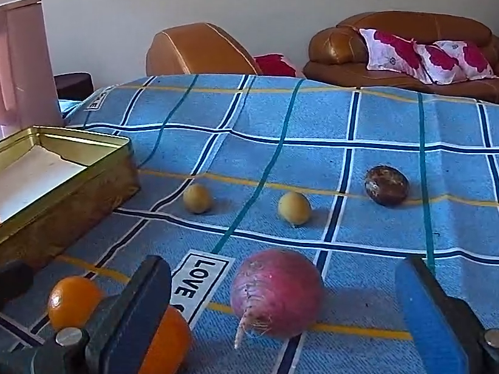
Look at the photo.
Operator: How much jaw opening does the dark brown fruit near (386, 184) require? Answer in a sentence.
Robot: The span of the dark brown fruit near (386, 184) from edge to edge is 0.040 m.
